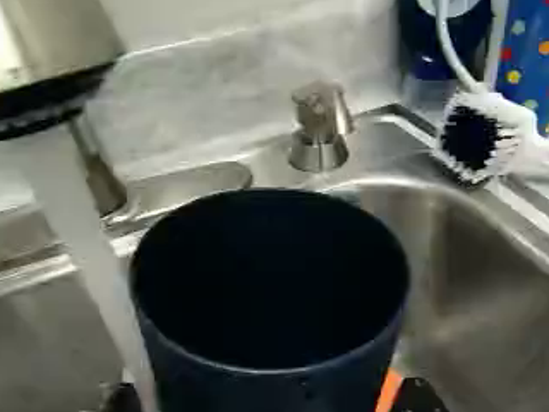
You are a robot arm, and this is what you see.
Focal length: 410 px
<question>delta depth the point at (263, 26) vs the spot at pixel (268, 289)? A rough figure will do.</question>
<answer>approx. 0.26 meters</answer>
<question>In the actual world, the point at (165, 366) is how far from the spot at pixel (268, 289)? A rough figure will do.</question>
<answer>approx. 0.06 meters</answer>
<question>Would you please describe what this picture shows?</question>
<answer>A dark, open-topped round container is held over a stainless steel sink beside a running faucet, with a white-and-black bristled brush near the back corner.</answer>
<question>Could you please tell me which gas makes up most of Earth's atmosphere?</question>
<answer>Nitrogen makes up most of Earth's atmosphere.</answer>
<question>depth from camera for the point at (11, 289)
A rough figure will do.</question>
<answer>approx. 0.28 meters</answer>
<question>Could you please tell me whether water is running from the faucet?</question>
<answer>Yes, it is running.</answer>
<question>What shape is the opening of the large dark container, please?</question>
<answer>Round.</answer>
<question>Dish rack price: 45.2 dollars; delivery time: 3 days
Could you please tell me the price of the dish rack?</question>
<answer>The dish rack costs 45.2 dollars.</answer>
